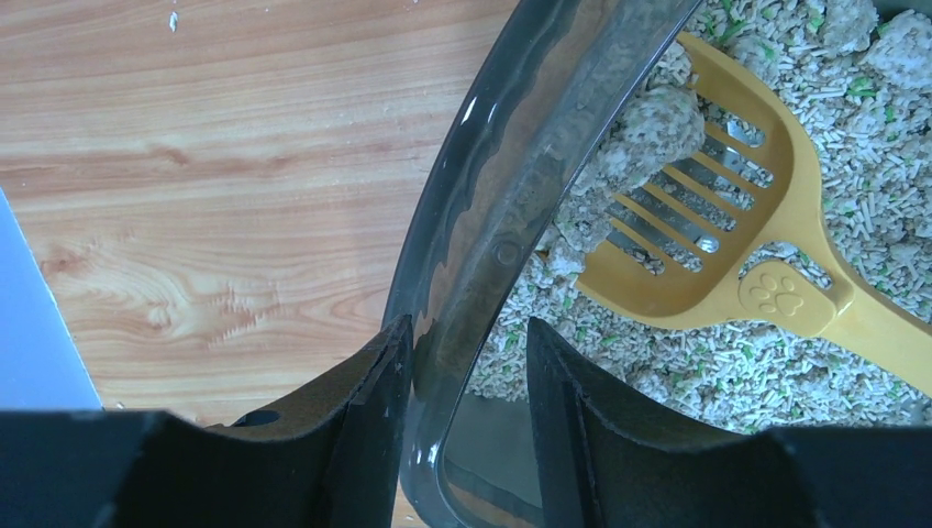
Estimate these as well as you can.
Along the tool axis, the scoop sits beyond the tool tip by 3 cm.
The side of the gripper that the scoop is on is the right.
